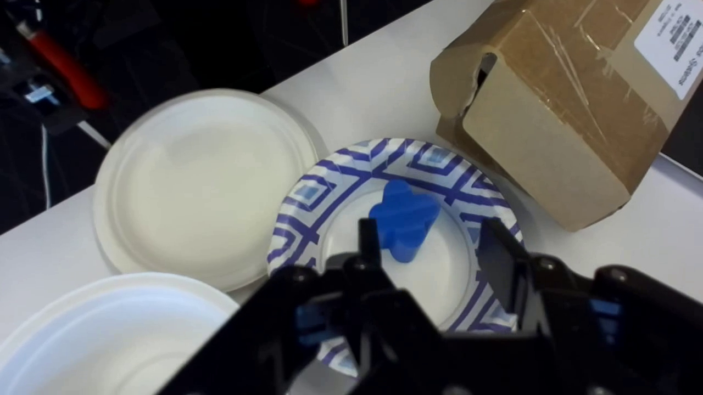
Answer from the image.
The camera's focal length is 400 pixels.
Estimate the camera's range to the flowery blue block located at [404, 219]. A rough figure will do. around 231 millimeters
What depth would a depth sensor at the camera report for the surface at [565, 271]? A rough figure will do. around 121 millimeters
Can you measure the surface at [565, 271] to the flowery blue block located at [404, 219]? A rough figure will do. around 115 millimeters
How far is the surface at [330, 309] from where the picture was taken? A rough figure will do. around 117 millimeters
distance from the surface at [632, 16] to the surface at [49, 163]? A rough figure will do. around 1320 millimeters
